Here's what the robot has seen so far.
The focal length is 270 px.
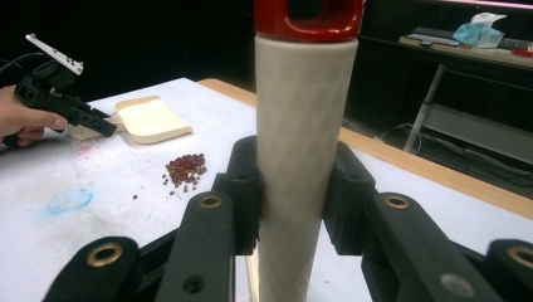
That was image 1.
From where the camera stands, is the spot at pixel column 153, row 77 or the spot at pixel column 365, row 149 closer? The spot at pixel column 365, row 149
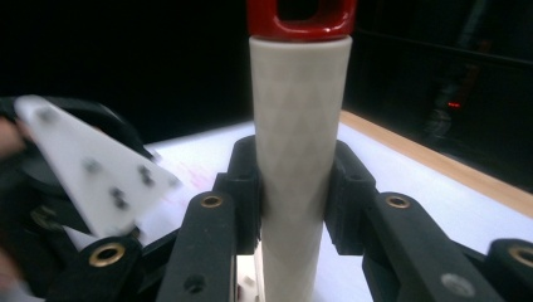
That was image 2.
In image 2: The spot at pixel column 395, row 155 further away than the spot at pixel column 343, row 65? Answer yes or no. Yes
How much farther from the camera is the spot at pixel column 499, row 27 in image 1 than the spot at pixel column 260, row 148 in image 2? 45.2 in
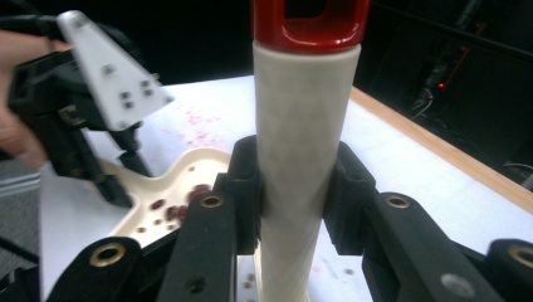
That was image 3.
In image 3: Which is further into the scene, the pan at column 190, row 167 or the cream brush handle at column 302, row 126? The pan
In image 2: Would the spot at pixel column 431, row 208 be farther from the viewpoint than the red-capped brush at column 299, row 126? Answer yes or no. Yes
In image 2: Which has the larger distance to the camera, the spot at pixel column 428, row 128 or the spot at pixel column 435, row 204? The spot at pixel column 428, row 128
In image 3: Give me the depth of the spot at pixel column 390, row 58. Approximately 51.3 in
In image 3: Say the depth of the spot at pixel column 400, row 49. Approximately 50.3 in
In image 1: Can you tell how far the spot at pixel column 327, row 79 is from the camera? Approximately 2.6 in
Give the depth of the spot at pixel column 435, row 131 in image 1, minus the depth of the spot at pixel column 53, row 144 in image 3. 54.7 in
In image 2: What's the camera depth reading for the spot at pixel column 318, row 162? Approximately 3.1 in
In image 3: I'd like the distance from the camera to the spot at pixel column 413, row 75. Approximately 55.4 in
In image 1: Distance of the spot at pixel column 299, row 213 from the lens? Approximately 3.4 in
